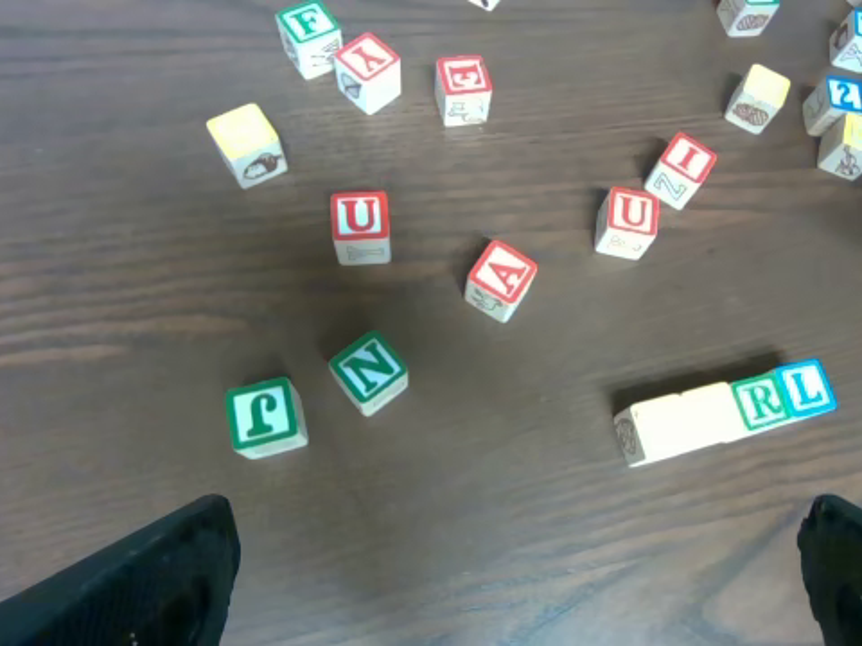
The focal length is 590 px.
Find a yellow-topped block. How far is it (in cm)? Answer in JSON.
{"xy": [241, 128], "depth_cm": 32.4}
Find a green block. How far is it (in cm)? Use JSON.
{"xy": [369, 368], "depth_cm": 28.9}
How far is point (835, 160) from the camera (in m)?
0.415
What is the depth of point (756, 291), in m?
0.378
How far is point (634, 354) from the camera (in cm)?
34.7
